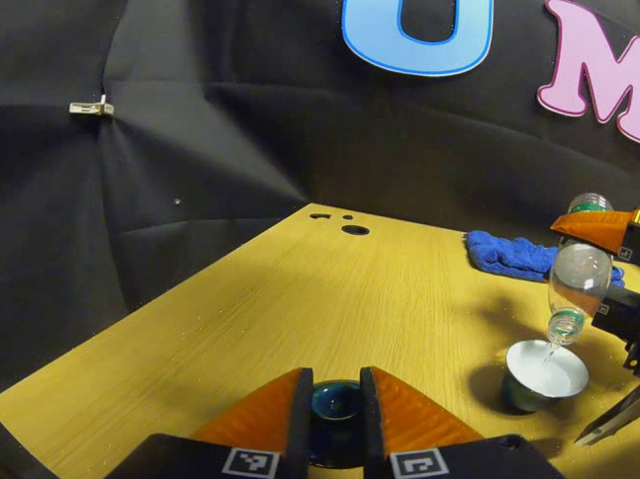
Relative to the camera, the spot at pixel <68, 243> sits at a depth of 50.8 centimeters.
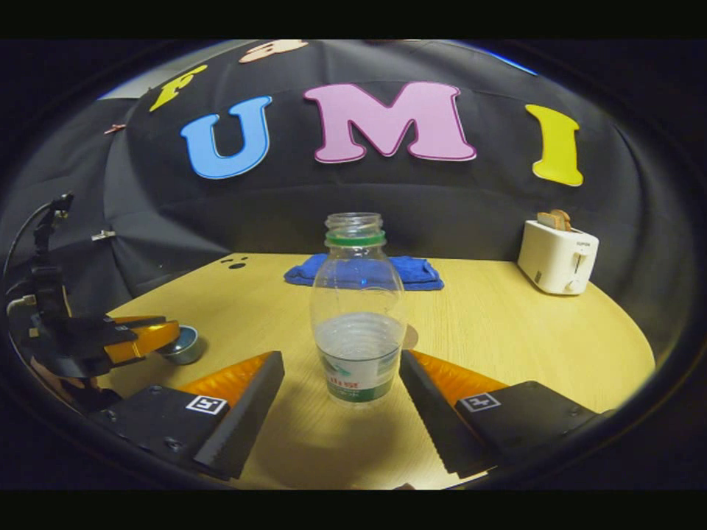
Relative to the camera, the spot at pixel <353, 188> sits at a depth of 56.0 centimeters.
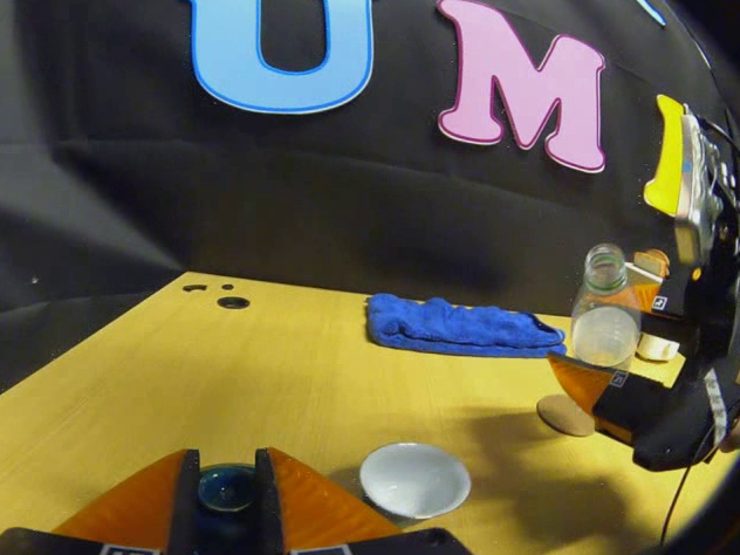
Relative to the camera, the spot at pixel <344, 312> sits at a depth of 64.6 centimeters.
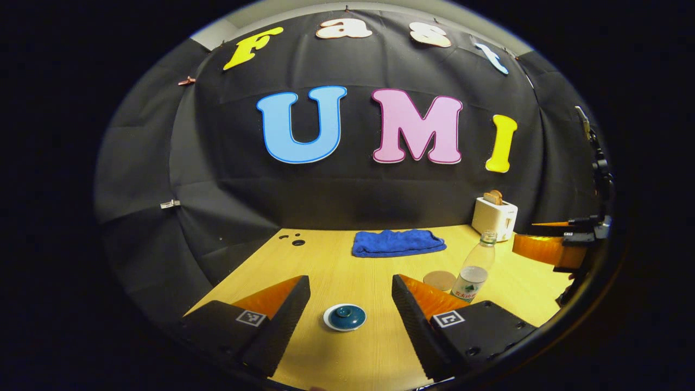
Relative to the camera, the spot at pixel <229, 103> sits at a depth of 51.0 centimeters.
